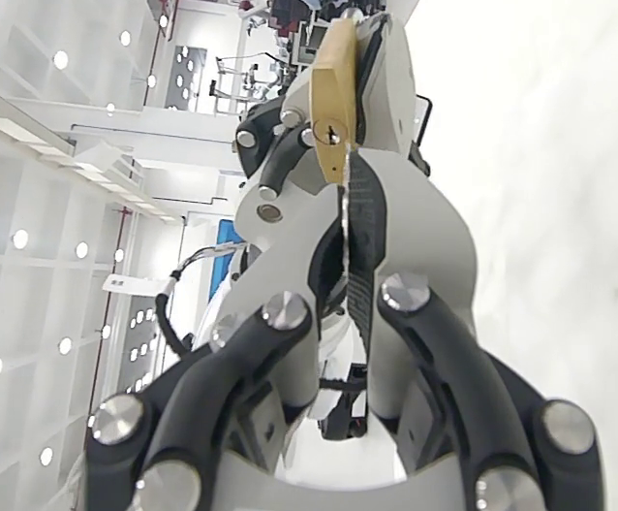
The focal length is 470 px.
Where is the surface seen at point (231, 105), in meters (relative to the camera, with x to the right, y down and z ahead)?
(-0.985, -2.052, 6.063)

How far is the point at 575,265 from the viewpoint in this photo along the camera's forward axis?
244 mm

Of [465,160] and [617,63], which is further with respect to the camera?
[465,160]

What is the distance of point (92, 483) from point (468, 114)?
0.39 metres

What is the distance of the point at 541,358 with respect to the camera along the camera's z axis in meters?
0.28

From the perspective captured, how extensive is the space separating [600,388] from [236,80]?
6393 millimetres

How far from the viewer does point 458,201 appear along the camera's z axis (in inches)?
15.86

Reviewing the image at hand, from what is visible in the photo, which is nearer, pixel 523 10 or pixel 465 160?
pixel 523 10

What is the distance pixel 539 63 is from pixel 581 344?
0.556 feet

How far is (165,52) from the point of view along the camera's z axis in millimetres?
6058

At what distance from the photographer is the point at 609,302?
21.9 cm

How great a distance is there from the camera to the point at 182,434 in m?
0.07

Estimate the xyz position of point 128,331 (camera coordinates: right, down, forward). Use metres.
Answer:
(-2.361, 0.967, 6.456)

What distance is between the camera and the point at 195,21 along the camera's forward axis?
19.811 ft

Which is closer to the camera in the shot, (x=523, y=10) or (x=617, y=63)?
(x=617, y=63)

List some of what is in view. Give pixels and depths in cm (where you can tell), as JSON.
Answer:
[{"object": "padlock", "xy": [332, 101], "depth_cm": 14.1}, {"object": "thin silver key", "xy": [346, 211]}]

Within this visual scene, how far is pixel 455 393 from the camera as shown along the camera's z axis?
2.94 inches

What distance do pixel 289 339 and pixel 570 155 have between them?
0.764 feet
